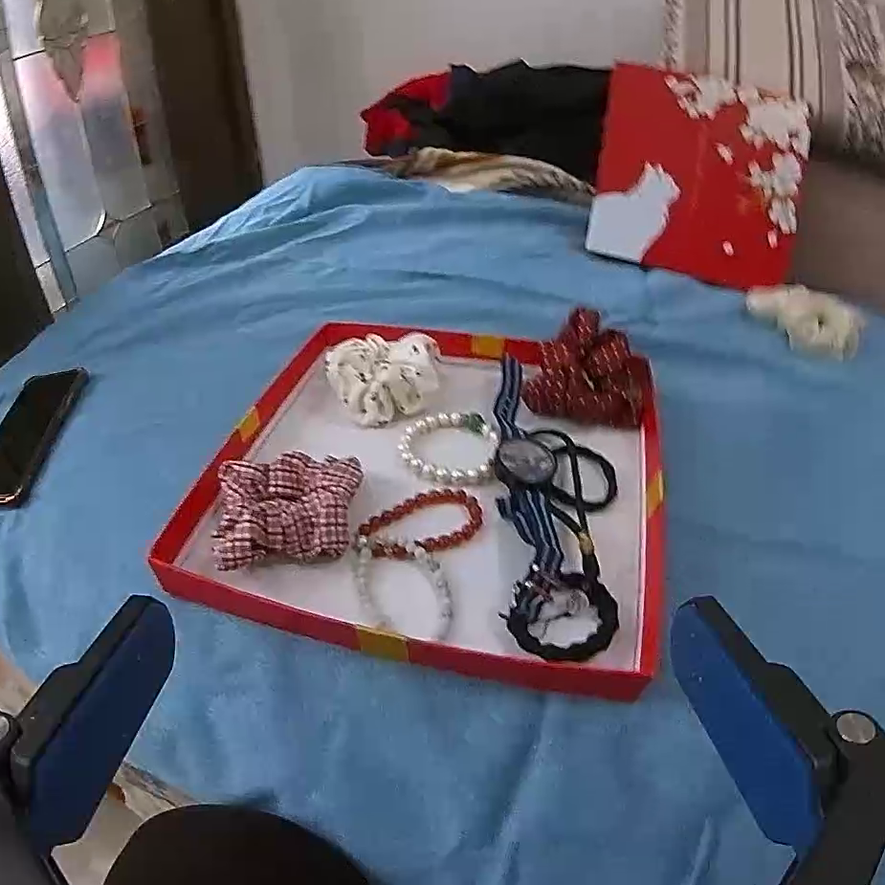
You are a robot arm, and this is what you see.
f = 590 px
What depth does the camera see the plaid scrunchie at? Reply in plain English.

The plaid scrunchie sits about 11.9 inches away.

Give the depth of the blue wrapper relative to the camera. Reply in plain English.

This photo doesn't show any blue wrapper.

Locate a dark red scrunchie with one point.

587,368

Locate the blue-strapped watch with one point.

525,464

the depth at the black phone? Reply in plain English.

Close to 16.3 inches.

